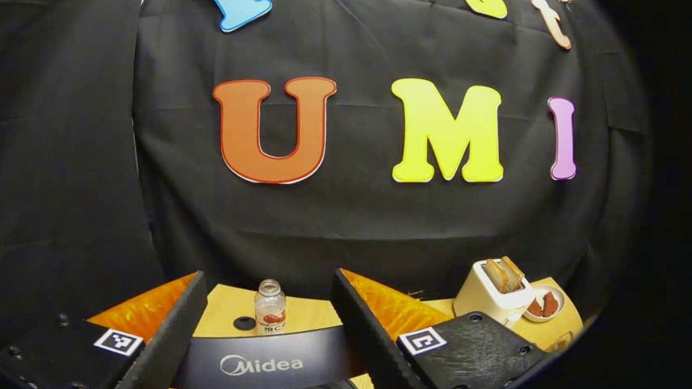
As seen in the photo, which lies farther from the camera: the point at (296, 236) or the small bottle at (270, 306)?
The point at (296, 236), it's more distant.
Calculate the distance from the small bottle at (270, 306) to the point at (160, 89). In inches, please. No need to be exact.
roughly 27 inches
So how far is the point at (117, 223) from the point at (130, 190) in inches? No need to be exact.
I get 5 inches.
What's the 3D distance the point at (296, 236) to the point at (223, 94) in inches? No need to be exact.
Best guess: 19 inches.
Measure the straight-line distance from the point at (118, 180) to the point at (358, 279). In inches, please. No need to be exact.
The distance is about 28 inches.
Could you estimate how far the point at (117, 223) is from the camera in inches? No need to be exact.
It's roughly 20 inches from the lens.
Could you estimate how far the point at (223, 94) is from the camera in inches? No need to be exact.
About 22 inches from the camera.
Is the point at (160, 89) nearer to the point the photo was taken from than the point at (358, 279)? Reply YES or NO.
NO
